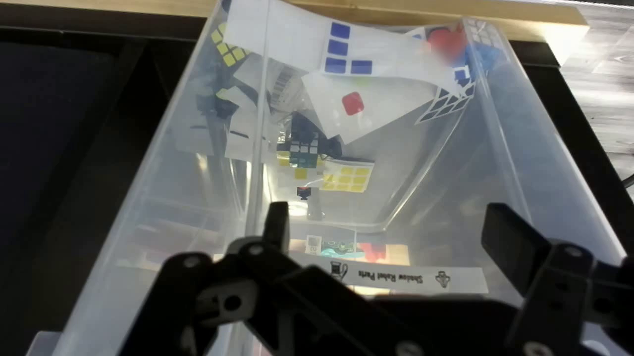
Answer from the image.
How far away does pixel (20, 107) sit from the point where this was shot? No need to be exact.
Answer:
281 mm
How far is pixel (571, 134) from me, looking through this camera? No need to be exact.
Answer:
291 mm
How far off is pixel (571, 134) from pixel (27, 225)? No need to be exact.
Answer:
392 mm
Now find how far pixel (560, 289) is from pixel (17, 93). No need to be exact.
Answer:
372 mm
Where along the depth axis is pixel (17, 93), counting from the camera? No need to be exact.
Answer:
289 mm
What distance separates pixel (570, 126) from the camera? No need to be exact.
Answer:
295 mm
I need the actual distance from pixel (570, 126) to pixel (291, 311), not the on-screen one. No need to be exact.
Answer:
303 mm
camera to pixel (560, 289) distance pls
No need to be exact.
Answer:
92 mm
